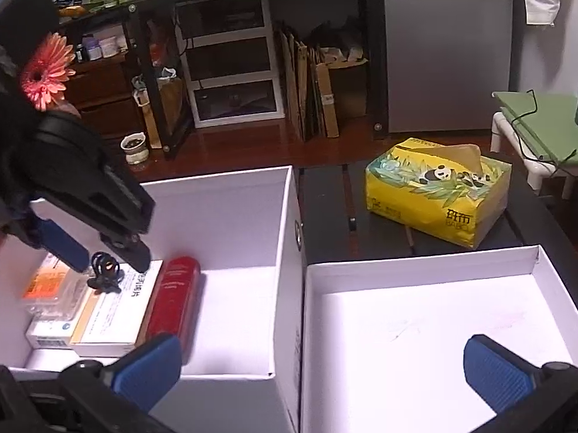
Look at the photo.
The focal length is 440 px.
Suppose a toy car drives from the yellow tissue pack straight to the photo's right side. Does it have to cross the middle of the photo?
No.
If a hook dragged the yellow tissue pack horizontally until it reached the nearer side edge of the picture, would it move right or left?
Right.
